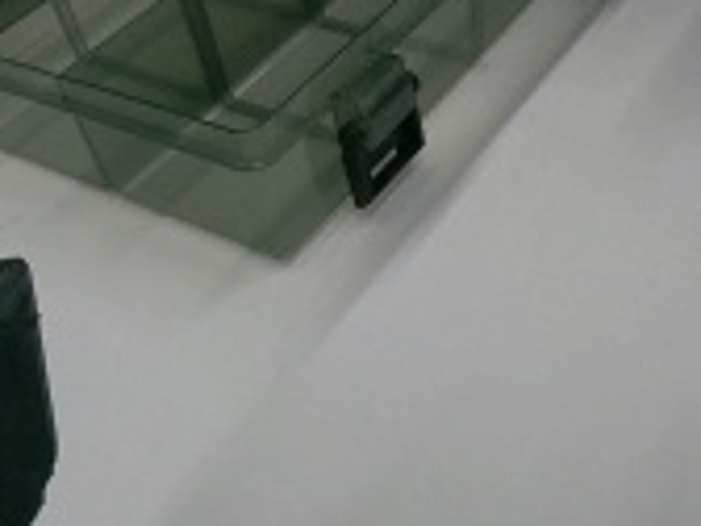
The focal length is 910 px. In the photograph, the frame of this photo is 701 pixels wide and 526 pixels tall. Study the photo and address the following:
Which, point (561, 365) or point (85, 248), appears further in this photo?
point (85, 248)

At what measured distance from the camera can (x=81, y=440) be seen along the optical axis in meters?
0.203

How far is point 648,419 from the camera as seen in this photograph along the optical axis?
182mm

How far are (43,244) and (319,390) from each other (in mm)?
99

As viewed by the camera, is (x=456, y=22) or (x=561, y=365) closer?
(x=561, y=365)

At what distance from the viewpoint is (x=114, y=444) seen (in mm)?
200

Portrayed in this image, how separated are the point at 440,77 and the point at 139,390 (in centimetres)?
12.3

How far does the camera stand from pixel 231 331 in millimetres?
219

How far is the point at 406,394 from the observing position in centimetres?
19.6

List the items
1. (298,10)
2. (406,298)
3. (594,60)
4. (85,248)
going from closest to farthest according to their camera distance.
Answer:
(406,298) < (85,248) < (594,60) < (298,10)

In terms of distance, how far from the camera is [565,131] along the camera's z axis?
25.2 centimetres

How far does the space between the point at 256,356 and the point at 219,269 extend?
3.3cm

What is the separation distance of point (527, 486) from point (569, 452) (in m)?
0.012

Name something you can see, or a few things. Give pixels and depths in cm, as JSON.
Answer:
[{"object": "box", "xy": [214, 39], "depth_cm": 27.6}]

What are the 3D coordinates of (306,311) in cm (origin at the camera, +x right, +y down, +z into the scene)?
(-1.0, 1.2, 22.0)

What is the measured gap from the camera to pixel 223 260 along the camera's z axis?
0.237 meters

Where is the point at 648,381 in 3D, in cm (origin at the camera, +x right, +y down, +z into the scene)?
(6.3, 2.5, 18.8)

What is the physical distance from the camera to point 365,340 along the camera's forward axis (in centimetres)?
21.0
